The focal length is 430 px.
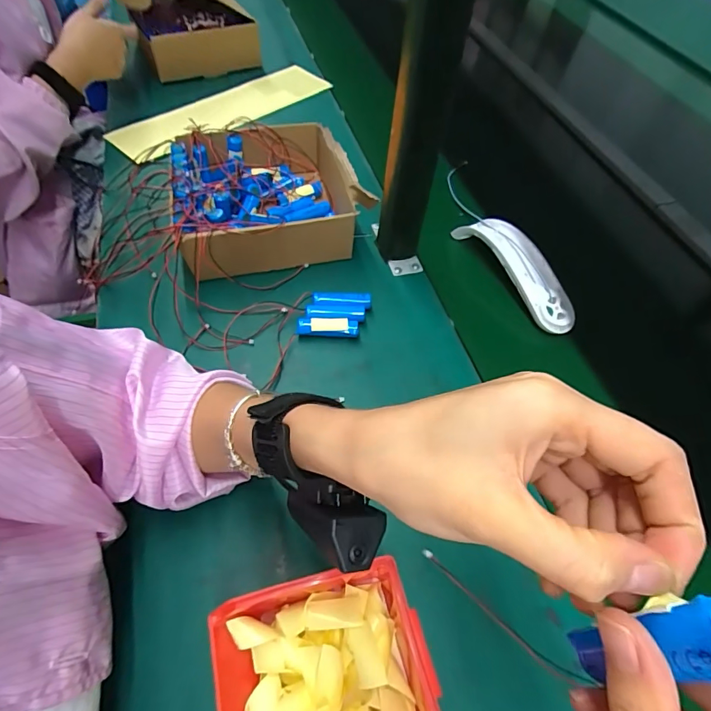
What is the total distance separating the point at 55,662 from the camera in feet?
0.741

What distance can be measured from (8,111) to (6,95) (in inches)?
0.80

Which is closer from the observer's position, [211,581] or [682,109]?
[211,581]

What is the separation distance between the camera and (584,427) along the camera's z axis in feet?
0.476

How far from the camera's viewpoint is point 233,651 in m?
0.301

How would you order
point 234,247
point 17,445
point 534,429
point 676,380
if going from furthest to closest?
point 676,380, point 234,247, point 17,445, point 534,429

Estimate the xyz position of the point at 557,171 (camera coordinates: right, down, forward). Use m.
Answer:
(0.670, -0.610, 1.434)

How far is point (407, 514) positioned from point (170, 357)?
0.845ft

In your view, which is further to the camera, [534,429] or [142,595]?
[142,595]

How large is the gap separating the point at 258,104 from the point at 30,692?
2.686ft

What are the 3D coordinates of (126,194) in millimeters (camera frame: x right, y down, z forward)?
(-305, -215, 576)

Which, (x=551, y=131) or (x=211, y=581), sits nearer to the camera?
(x=211, y=581)

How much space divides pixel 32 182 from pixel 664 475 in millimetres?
776

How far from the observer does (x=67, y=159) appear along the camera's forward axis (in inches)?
27.92

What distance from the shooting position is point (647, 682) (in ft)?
0.404

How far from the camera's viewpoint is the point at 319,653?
0.304 meters

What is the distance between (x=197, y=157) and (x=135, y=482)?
442 mm

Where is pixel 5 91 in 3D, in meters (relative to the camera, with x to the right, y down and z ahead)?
(-0.450, -0.340, 0.555)

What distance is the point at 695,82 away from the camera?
1.315 metres

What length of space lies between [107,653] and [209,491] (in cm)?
11.1

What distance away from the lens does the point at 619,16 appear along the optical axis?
128.0 centimetres

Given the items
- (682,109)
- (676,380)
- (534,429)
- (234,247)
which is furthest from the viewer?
(682,109)

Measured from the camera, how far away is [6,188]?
1.924 ft
